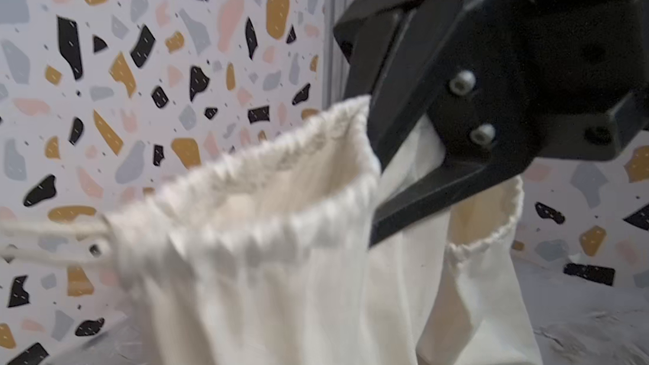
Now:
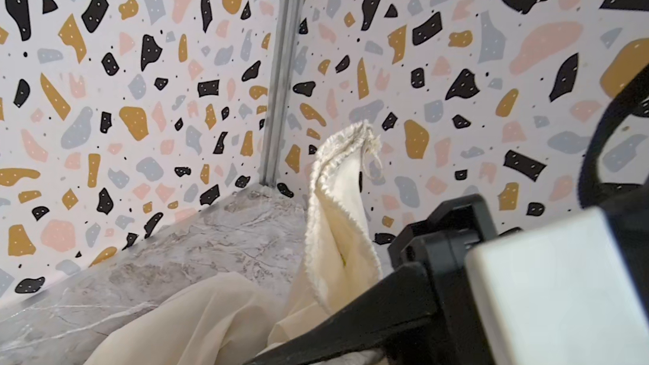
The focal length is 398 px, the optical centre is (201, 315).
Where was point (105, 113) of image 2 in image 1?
[157, 146]
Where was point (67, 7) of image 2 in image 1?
[116, 46]
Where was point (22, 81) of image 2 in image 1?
[76, 120]
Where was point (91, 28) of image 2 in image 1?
[139, 64]
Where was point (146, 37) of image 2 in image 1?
[193, 68]
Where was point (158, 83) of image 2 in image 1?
[208, 113]
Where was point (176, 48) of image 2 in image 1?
[223, 77]
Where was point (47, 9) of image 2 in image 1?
[97, 48]
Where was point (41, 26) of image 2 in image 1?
[92, 65]
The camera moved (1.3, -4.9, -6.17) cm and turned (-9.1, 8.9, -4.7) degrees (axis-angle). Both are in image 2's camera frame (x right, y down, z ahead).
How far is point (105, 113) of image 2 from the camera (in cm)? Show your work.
In image 1: (157, 146)
Lens distortion: small, but non-square pixels can throw off triangulation
Estimated depth ≈ 57.8 cm
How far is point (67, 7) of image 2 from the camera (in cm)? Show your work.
In image 1: (116, 46)
Lens distortion: small, but non-square pixels can throw off triangulation
Estimated depth ≈ 48.0 cm
